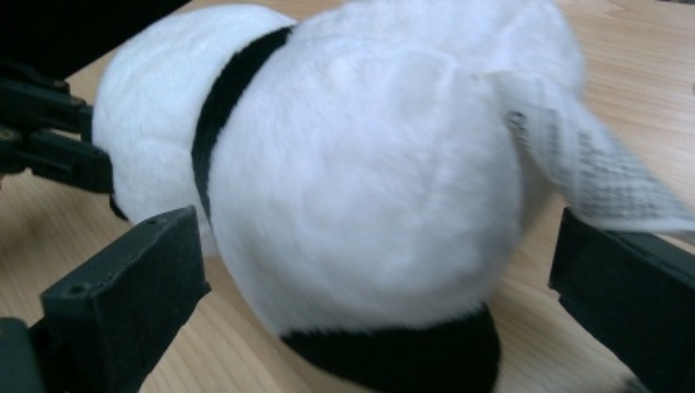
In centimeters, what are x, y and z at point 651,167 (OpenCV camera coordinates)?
(16.2, -1.5, 18.7)

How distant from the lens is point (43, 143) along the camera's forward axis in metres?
0.162

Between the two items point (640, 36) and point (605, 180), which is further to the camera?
point (640, 36)

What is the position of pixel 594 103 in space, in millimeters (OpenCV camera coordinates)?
(155, -58, 221)

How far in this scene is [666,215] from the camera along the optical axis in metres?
0.068

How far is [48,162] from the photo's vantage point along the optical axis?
6.47 inches

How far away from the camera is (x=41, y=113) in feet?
0.657

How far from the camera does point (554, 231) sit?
17.9cm

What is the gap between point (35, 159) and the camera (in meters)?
0.163

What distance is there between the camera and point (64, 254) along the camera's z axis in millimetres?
248

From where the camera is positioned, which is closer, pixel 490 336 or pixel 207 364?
pixel 490 336

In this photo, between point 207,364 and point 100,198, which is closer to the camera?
point 207,364

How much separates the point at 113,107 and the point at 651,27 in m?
0.344

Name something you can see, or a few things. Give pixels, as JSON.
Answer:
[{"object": "plush", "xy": [353, 179]}, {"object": "white label", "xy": [590, 172]}]

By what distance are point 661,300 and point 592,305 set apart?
1.7 centimetres

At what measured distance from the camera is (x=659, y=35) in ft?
0.798

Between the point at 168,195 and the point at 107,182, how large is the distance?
4.2cm

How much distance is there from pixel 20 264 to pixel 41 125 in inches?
4.64
